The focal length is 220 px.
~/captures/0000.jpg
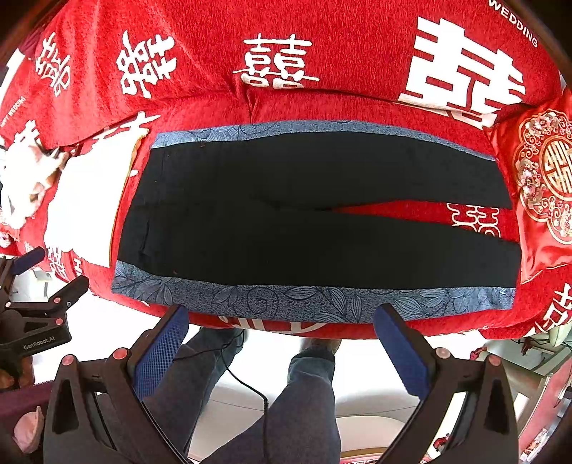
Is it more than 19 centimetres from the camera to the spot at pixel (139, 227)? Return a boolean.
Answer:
true
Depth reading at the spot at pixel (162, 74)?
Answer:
From where the picture was taken, the spot at pixel (162, 74) is about 30.6 centimetres away.
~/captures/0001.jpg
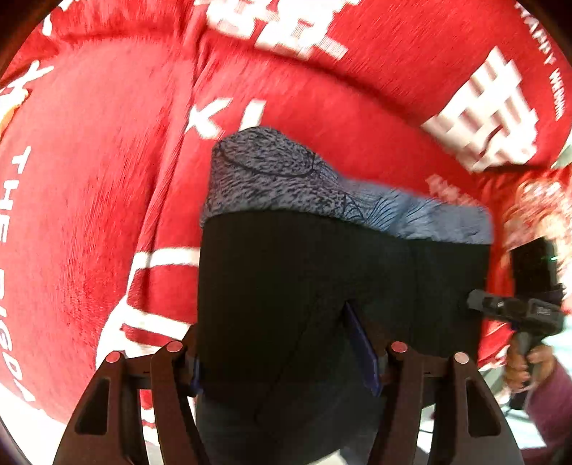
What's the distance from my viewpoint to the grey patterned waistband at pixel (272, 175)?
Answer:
Along the camera's viewing axis, the grey patterned waistband at pixel (272, 175) is 12.5 centimetres out.
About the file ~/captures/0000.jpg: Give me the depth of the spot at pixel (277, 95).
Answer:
Measured from the camera, the spot at pixel (277, 95) is 40.3 centimetres away.
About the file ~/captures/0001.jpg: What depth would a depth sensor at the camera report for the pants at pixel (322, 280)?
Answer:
Relative to the camera, the pants at pixel (322, 280) sits at a depth of 11.8 centimetres.
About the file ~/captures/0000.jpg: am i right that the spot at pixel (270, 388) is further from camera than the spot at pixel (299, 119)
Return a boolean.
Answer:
true
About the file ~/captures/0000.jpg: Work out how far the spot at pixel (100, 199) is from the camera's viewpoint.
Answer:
Along the camera's viewing axis, the spot at pixel (100, 199) is 37.7 centimetres out.
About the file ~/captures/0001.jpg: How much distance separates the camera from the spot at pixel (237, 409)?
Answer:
From the lens, the spot at pixel (237, 409) is about 7.8 centimetres away.
